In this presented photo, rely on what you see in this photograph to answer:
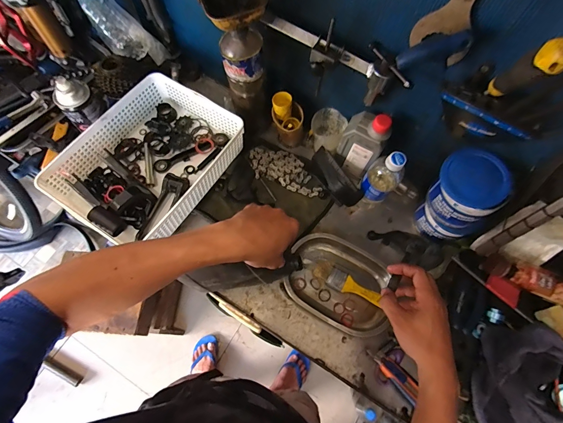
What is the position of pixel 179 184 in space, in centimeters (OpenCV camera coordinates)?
(-20.0, -5.4, 61.3)

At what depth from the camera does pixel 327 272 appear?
0.598 m

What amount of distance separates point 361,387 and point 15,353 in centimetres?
50.5

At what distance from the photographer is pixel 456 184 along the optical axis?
50.1 cm

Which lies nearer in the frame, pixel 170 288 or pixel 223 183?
pixel 223 183

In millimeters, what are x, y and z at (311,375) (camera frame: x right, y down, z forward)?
(126, 684, 1302)

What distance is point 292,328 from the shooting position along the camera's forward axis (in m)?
0.579

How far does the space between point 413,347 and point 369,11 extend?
46.9 centimetres

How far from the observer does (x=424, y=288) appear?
43.1cm

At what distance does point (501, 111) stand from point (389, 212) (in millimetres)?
310

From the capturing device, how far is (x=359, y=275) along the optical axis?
66.0 centimetres

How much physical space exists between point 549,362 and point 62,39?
2.828 feet

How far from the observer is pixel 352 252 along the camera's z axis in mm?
627

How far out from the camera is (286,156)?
0.686 m

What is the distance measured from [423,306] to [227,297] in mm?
345

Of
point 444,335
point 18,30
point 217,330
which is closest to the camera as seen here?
point 444,335

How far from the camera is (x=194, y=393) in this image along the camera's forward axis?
0.498 m

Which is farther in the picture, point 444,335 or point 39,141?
point 39,141

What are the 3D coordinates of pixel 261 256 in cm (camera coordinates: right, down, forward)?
(-2.6, 5.7, 39.2)

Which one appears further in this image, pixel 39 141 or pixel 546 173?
pixel 39 141

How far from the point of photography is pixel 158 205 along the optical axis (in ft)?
1.992

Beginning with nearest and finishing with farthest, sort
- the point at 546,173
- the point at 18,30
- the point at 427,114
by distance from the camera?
the point at 546,173 → the point at 427,114 → the point at 18,30

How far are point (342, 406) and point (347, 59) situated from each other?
1.287 m
